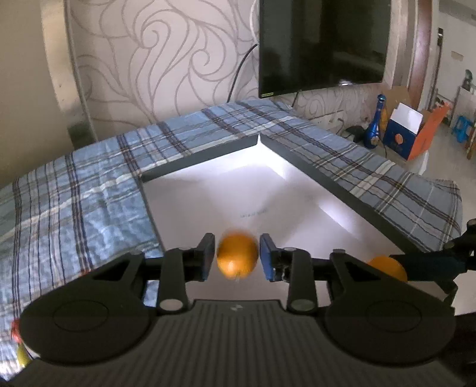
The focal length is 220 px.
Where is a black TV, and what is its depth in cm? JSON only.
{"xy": [313, 43], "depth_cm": 57.7}
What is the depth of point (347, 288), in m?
0.064
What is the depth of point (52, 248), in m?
0.198
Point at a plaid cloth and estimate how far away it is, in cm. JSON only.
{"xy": [71, 215], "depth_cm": 24.2}
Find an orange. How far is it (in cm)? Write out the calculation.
Position in the image: (237, 254)
Opposite edges: (237, 230), (237, 278)
Span in pixels = 278 − 230 = 48 px
Real span ≈ 3.1 cm
Distance from the camera = focal length × real span ÷ span in pixels = 220 × 3.1 ÷ 48 = 14.2 cm
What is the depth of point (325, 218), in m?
0.226
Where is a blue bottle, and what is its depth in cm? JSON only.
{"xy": [372, 135], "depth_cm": 103.4}
